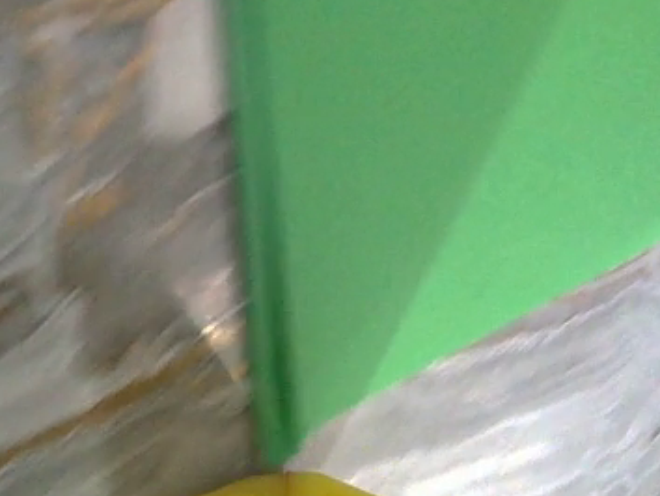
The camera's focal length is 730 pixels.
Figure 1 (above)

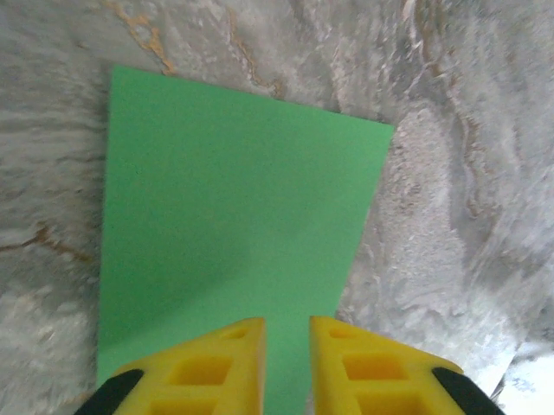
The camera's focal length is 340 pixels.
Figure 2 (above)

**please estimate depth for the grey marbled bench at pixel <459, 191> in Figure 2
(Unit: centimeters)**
18.9cm

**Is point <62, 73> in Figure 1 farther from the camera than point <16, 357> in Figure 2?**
no

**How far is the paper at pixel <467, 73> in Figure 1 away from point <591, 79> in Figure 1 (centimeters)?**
2.8cm

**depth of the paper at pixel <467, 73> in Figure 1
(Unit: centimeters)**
9.2cm

